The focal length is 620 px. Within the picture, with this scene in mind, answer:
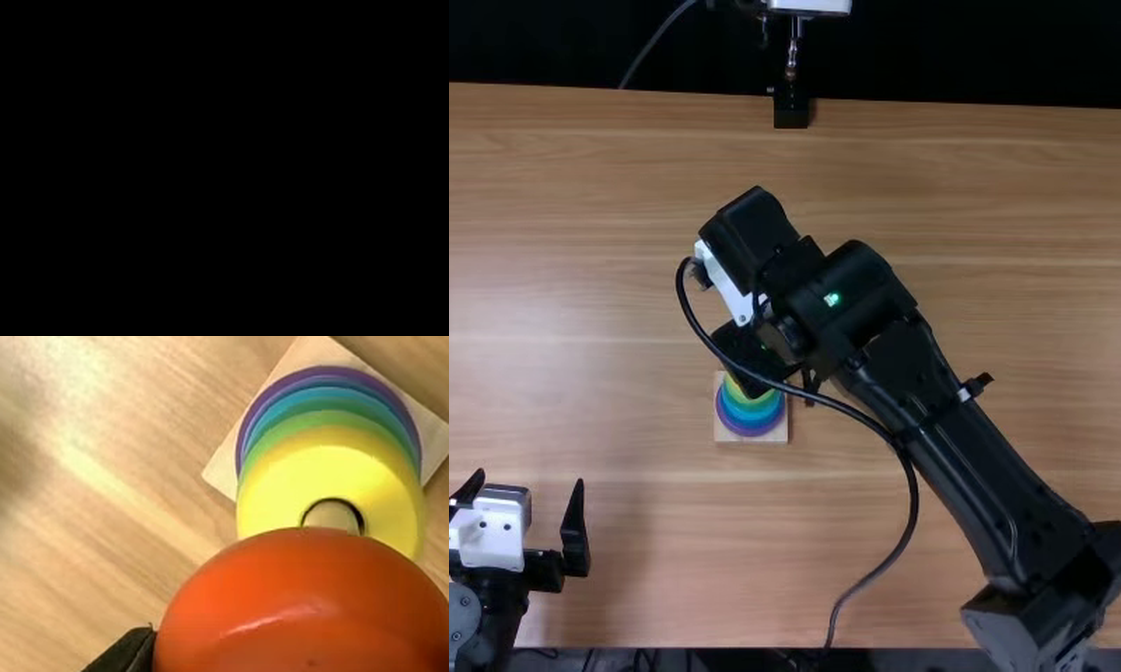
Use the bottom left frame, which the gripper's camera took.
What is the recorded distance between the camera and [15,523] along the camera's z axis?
323 mm

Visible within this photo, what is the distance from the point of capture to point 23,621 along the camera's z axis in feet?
1.102

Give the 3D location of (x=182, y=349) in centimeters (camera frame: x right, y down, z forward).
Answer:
(-1.9, -7.2, 28.7)

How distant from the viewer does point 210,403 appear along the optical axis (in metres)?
0.291

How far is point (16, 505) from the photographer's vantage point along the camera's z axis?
32.1 centimetres

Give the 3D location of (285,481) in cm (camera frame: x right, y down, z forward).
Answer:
(1.6, -0.6, 15.5)

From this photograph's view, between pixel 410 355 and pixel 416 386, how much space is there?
0.014 metres

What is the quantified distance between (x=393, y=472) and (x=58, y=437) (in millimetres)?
200

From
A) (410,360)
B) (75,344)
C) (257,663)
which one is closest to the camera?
(257,663)

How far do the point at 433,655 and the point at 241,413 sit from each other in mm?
222

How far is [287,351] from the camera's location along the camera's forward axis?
0.857ft

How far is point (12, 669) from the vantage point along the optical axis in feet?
1.128

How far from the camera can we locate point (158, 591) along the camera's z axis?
1.048ft

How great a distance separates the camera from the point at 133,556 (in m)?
0.317

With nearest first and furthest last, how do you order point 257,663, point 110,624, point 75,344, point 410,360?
1. point 257,663
2. point 410,360
3. point 75,344
4. point 110,624

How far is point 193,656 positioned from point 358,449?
0.279ft

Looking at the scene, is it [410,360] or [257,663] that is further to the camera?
[410,360]

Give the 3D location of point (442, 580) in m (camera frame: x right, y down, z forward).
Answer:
(0.105, 0.037, 0.294)

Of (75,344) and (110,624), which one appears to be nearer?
(75,344)

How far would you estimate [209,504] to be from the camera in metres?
0.304

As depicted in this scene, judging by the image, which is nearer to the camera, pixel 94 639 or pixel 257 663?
pixel 257 663

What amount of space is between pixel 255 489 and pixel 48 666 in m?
0.222

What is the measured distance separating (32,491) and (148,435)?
0.065 metres
